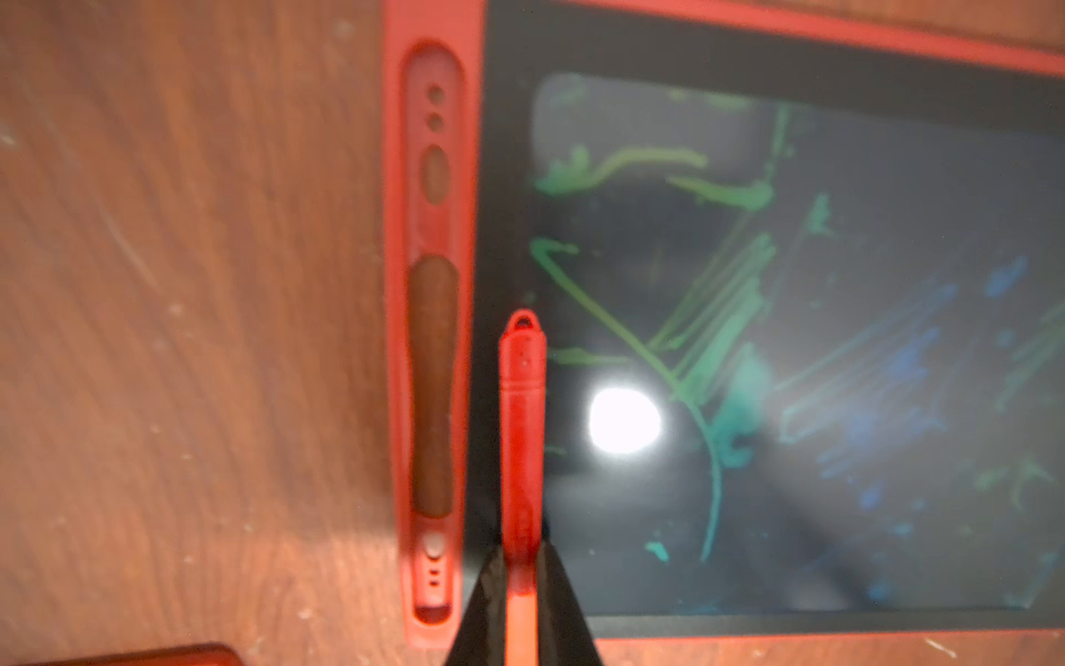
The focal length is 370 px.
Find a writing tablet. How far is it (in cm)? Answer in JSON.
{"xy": [864, 259], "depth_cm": 7.5}
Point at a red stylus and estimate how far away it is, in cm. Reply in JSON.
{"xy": [521, 414], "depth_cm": 7.8}
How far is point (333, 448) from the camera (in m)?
0.09
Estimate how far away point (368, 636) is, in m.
0.11
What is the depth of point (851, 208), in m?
0.07
